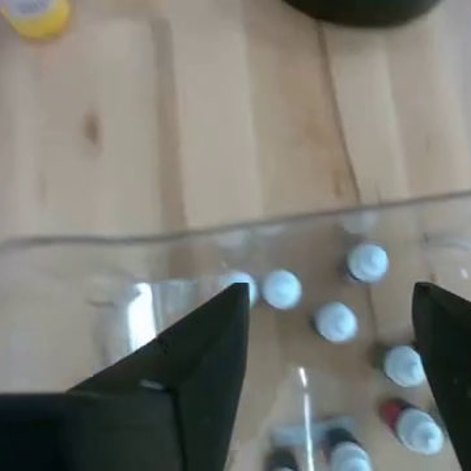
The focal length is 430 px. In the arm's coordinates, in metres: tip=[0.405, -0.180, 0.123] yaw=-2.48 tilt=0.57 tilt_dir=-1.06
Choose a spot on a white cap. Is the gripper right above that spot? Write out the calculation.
White cap: pixel (280, 285)
Spot straight below the gripper: (297, 314)
Error right in the image: about -0.012 m
Error up in the image: about 0.012 m
Image right, in the arm's axes = (cos(yaw), sin(yaw)) = (cos(-2.48), sin(-2.48)) = (-0.789, -0.614)
Image up, in the arm's axes = (-sin(yaw), cos(yaw)) = (0.614, -0.789)
Move = error right * image right + error up * image up = -0.012 * (-0.789, -0.614) + 0.012 * (0.614, -0.789) = (0.017, -0.002) m
Target = tip + move = (0.405, -0.180) + (0.017, -0.002) = (0.422, -0.182) m
Length of the move = sqrt(0.017^2 + (-0.002)^2) = 0.017 m
Lined up (within 0.02 m)? 0.017 < 0.02, so yes
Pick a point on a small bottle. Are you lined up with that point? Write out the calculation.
Small bottle: pixel (411, 423)
Spot straight below the gripper: (297, 314)
Error right in the image: about 0.050 m
Error up in the image: about -0.051 m
Image right, in the arm's axes = (cos(yaw), sin(yaw)) = (cos(-2.48), sin(-2.48)) = (-0.789, -0.614)
Image up, in the arm's axes = (-sin(yaw), cos(yaw)) = (0.614, -0.789)
Move = error right * image right + error up * image up = 0.050 * (-0.789, -0.614) + (-0.051) * (0.614, -0.789) = (-0.071, 0.010) m
Target = tip + move = (0.405, -0.180) + (-0.071, 0.010) = (0.334, -0.170) m
Length of the move = sqrt((-0.071)^2 + 0.010^2) = 0.072 m
Lined up (within 0.02 m)? 0.072 >= 0.02, so no
